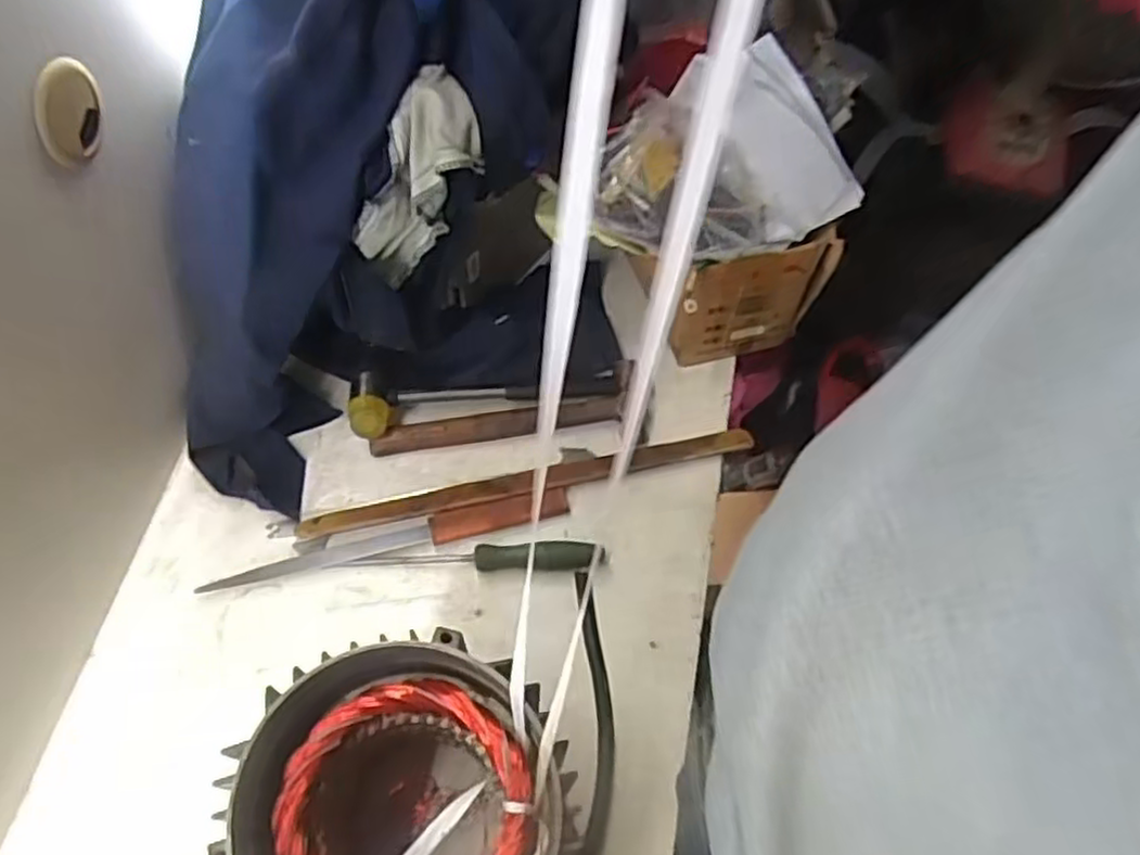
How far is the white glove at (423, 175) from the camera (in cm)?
54.3
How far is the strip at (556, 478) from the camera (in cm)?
67.0
